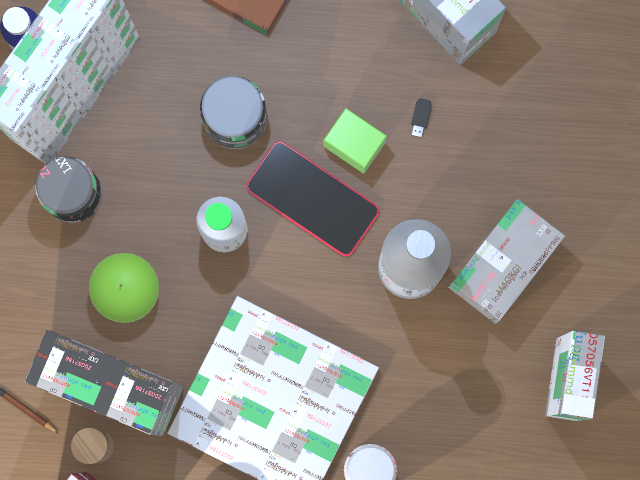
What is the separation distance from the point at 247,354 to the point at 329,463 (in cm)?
15.9

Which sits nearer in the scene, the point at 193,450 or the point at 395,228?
the point at 395,228

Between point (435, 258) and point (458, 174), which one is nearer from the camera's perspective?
point (435, 258)

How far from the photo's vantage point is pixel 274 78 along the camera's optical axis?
107.97 inches

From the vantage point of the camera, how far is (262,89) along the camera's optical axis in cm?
274.1

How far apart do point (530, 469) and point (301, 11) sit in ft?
1.990

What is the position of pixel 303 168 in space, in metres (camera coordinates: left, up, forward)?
(0.020, 0.085, 2.724)

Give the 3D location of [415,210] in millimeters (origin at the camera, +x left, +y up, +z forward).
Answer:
(-113, 35, 2728)

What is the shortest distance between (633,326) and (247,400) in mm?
463

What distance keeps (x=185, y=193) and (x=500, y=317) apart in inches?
15.88

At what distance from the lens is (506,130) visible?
273.6 cm

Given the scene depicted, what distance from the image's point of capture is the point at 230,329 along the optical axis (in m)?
2.695

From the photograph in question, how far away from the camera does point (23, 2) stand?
2751 millimetres

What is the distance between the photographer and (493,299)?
2.643 m

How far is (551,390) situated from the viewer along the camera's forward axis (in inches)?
105.32

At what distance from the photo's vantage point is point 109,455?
2.683 m
